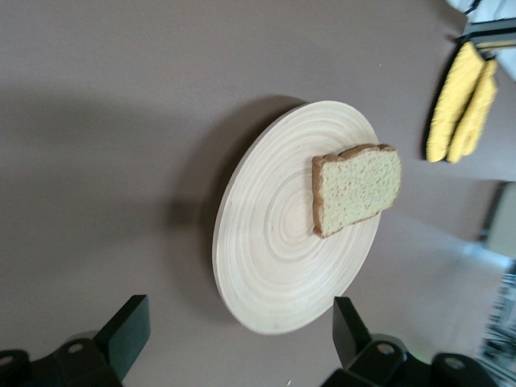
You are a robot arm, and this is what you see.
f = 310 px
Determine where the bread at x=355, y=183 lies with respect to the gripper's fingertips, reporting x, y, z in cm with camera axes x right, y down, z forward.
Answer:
(14.3, -8.1, 27.1)
